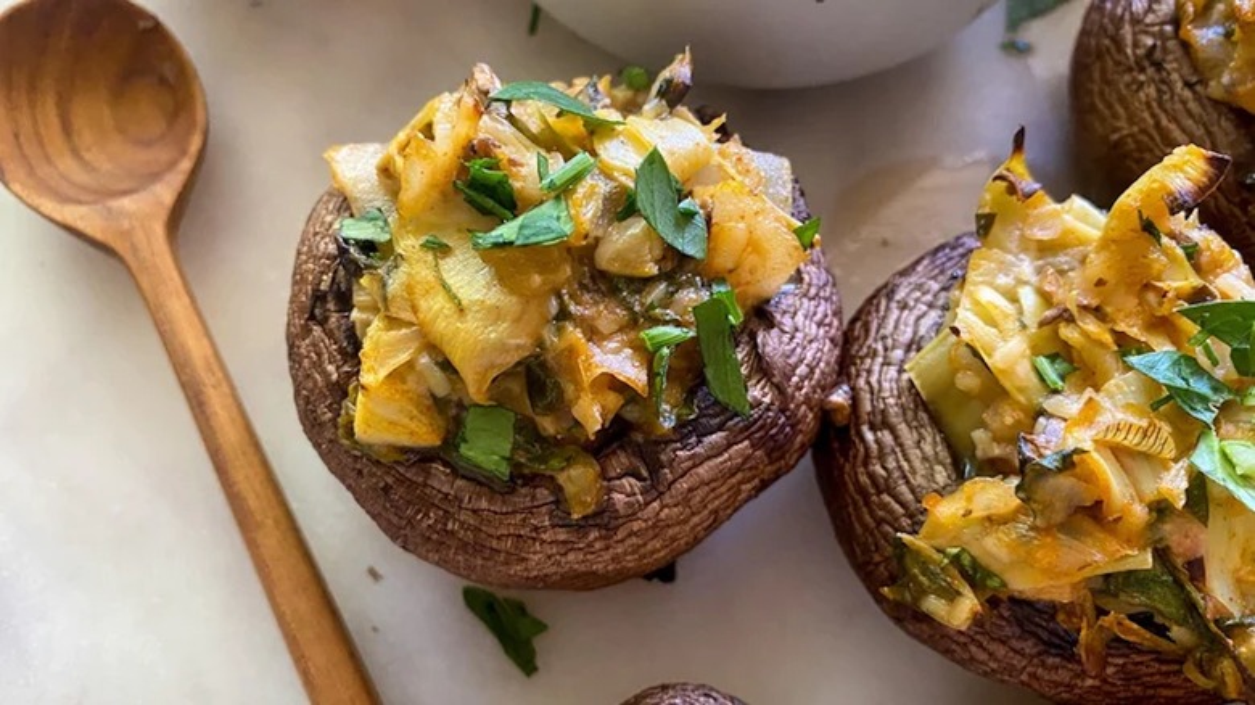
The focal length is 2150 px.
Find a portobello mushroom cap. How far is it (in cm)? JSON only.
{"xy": [631, 467], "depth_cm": 30.7}
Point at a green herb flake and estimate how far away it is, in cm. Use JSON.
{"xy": [549, 98], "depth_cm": 30.4}
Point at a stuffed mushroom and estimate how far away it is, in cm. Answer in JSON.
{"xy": [559, 329], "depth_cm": 29.7}
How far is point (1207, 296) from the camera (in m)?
0.30
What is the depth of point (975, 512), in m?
0.30
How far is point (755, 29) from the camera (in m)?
0.34
